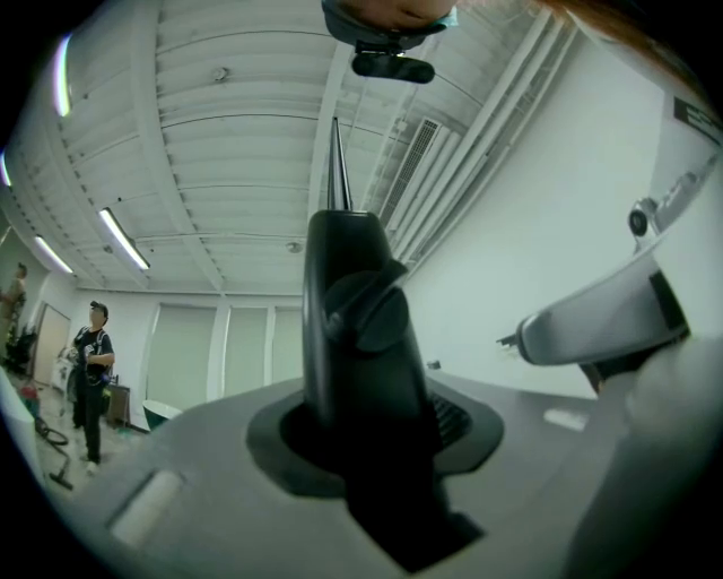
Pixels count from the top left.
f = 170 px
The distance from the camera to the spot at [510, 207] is one hundred fourteen centimetres.
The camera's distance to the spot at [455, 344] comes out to one hundred seventy-four centimetres.
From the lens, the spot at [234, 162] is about one hundred five centimetres away.
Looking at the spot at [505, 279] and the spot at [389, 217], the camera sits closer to the spot at [505, 279].
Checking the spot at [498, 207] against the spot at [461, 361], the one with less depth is the spot at [498, 207].
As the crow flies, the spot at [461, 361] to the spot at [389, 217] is one hundred eighty centimetres.
